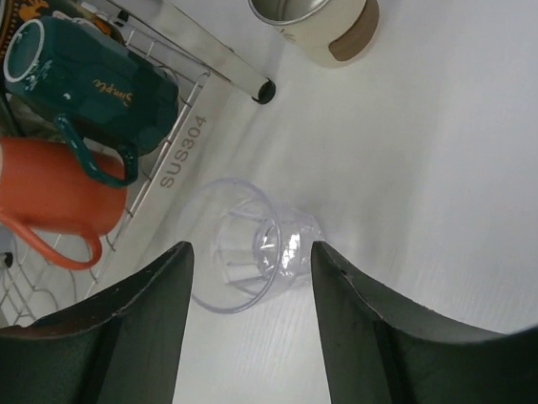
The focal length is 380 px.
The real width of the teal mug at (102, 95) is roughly 7.9 cm.
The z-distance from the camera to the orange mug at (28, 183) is 28.0 cm.
